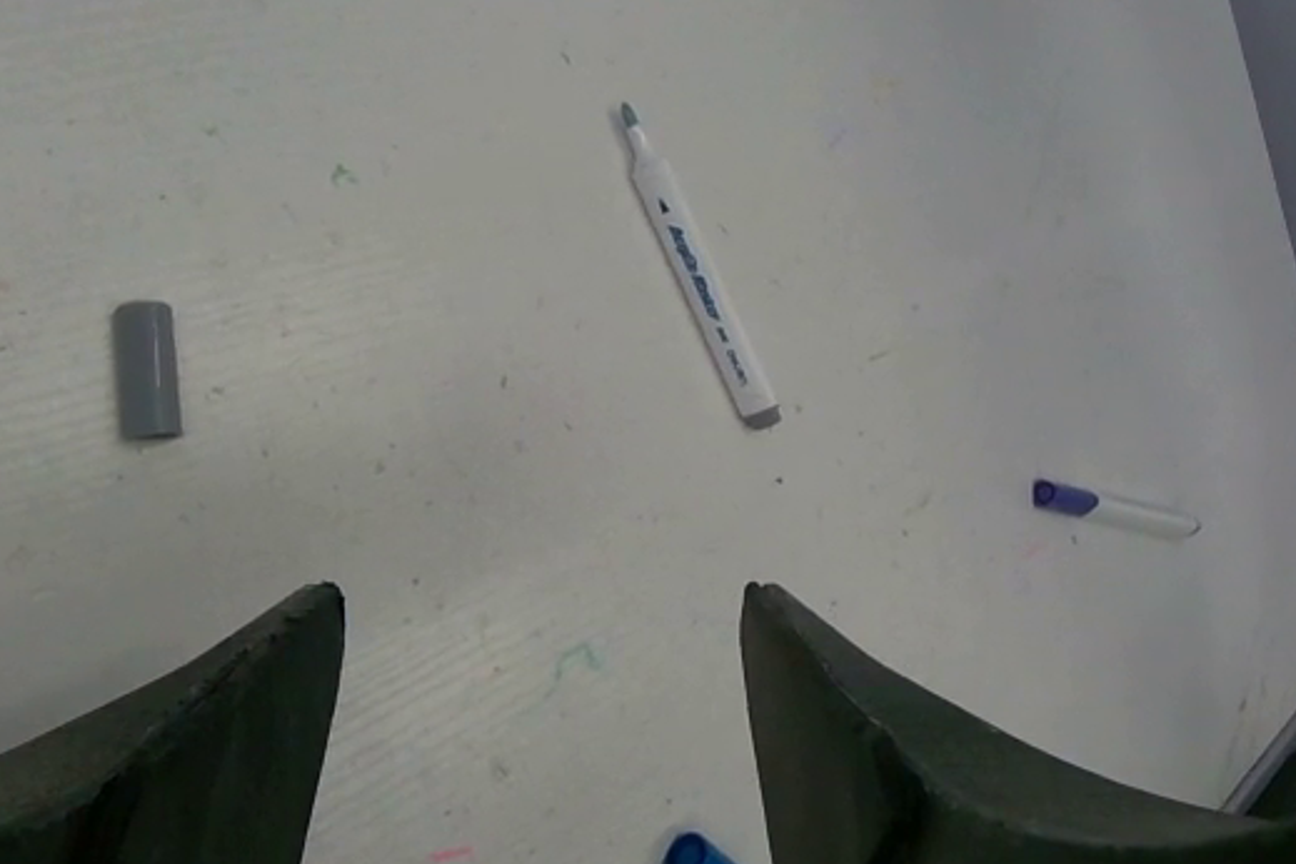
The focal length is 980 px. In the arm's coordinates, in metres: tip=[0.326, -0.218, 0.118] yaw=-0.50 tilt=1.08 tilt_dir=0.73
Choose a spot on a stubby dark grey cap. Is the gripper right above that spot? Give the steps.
Stubby dark grey cap: pixel (143, 325)
Spot straight below the gripper: (326, 587)
Offset right in the picture ≈ -0.047 m
Offset up in the picture ≈ 0.057 m
Picture right, in the arm's axes = (cos(yaw), sin(yaw)) = (cos(-0.50), sin(-0.50)) = (0.878, -0.479)
Picture up, in the arm's axes = (-sin(yaw), cos(yaw)) = (0.479, 0.878)
Move = offset right · picture right + offset up · picture up = -0.047 · (0.878, -0.479) + 0.057 · (0.479, 0.878) = (-0.014, 0.073) m
Target = tip + move = (0.326, -0.218) + (-0.014, 0.073) = (0.312, -0.145) m
Length of the move = √((-0.014)² + 0.073²) = 0.074 m
Lined up (within 0.02 m)? 0.074 ≥ 0.02, so no
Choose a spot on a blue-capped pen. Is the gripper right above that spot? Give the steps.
Blue-capped pen: pixel (692, 862)
Spot straight below the gripper: (326, 587)
Offset right in the picture ≈ 0.109 m
Offset up in the picture ≈ -0.080 m
Picture right, in the arm's axes = (cos(yaw), sin(yaw)) = (cos(-0.50), sin(-0.50)) = (0.878, -0.479)
Picture up, in the arm's axes = (-sin(yaw), cos(yaw)) = (0.479, 0.878)
Move = offset right · picture right + offset up · picture up = 0.109 · (0.878, -0.479) + (-0.080) · (0.479, 0.878) = (0.057, -0.122) m
Target = tip + move = (0.326, -0.218) + (0.057, -0.122) = (0.383, -0.340) m
Length of the move = √(0.057² + (-0.122)²) = 0.135 m
Lined up (within 0.02 m)? 0.135 ≥ 0.02, so no
